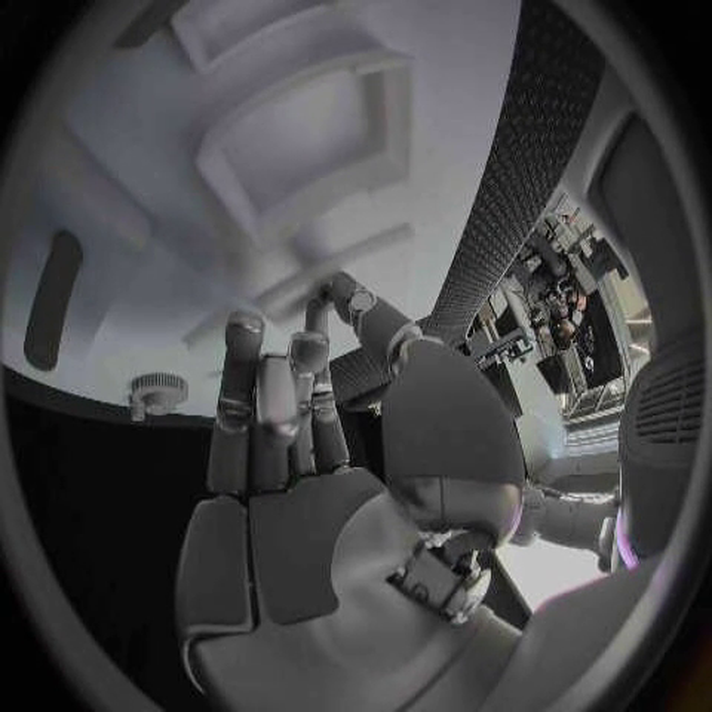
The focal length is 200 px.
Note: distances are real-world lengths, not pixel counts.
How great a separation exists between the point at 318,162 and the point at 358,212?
0.112 feet

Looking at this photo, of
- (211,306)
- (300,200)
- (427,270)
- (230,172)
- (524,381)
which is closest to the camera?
(230,172)

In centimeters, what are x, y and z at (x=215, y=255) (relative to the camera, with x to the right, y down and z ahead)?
(-6.9, -4.0, 8.3)

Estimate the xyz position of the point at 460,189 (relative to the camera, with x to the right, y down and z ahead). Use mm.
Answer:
(68, -83, 96)

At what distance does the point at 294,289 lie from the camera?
123 millimetres

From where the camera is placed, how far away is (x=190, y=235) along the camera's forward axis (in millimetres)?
67

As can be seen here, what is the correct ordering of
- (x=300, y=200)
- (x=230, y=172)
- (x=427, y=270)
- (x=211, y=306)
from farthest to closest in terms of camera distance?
(x=427, y=270) > (x=211, y=306) > (x=300, y=200) > (x=230, y=172)

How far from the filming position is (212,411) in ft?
0.91

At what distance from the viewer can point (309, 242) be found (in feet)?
0.34

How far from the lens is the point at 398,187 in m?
0.09

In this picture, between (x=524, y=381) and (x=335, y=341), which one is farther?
(x=524, y=381)

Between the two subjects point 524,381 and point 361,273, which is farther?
point 524,381

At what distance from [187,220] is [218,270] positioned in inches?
1.25

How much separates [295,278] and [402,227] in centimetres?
7.2

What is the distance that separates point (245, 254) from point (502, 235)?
23.2 centimetres

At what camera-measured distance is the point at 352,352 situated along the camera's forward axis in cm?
29.1

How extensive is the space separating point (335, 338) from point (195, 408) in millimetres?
227

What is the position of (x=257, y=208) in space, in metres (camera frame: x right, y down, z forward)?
(-0.041, -0.052, 0.073)

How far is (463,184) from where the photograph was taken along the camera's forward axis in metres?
0.09

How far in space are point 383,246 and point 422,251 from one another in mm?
43

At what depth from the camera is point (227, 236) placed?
3.07 inches

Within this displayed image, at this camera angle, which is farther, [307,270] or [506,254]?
[506,254]

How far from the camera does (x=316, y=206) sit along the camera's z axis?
0.08 m
